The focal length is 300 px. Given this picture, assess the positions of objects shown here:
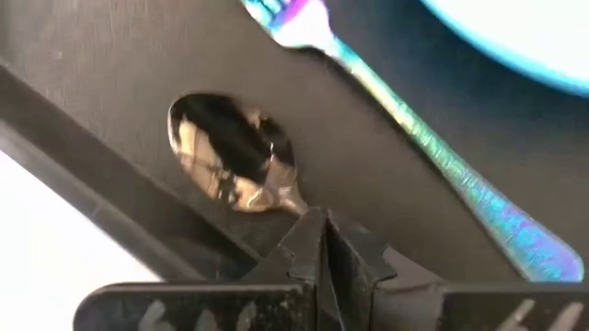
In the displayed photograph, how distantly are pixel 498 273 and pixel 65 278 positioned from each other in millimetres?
196

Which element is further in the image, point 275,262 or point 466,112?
point 466,112

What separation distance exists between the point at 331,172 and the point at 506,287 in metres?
0.097

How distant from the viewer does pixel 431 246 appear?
0.418ft

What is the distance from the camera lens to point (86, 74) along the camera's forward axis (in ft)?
0.448

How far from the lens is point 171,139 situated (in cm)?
13.6

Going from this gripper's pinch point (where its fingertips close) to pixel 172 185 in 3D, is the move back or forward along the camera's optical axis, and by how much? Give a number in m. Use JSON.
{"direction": "forward", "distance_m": 0.028}

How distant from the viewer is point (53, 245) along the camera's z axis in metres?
0.136

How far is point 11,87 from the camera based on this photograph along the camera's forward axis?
13.7 cm

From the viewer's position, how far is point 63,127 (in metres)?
0.137

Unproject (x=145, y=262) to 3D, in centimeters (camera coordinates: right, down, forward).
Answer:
(-6.5, 4.1, 12.7)

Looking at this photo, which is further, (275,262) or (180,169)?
(180,169)

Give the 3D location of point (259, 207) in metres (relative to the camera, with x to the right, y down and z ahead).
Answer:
(-0.017, 0.017, 0.134)

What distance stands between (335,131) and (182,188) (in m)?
0.074

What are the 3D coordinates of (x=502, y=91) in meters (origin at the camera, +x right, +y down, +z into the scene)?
(0.088, -0.033, 0.127)

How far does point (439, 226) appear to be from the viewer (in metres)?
0.127

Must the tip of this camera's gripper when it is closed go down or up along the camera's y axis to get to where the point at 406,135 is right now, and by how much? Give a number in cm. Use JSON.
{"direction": "up", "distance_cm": 3.4}

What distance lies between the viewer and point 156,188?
13.7cm

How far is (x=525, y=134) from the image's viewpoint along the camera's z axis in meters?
0.126

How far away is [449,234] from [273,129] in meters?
0.089

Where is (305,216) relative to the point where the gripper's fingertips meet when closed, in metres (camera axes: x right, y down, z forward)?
(-0.008, -0.004, -0.013)

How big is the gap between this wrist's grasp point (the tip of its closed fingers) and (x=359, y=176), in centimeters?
3.1

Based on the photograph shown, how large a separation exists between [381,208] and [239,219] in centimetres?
6.3

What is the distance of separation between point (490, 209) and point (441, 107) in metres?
0.048

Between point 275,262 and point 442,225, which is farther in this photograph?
point 442,225
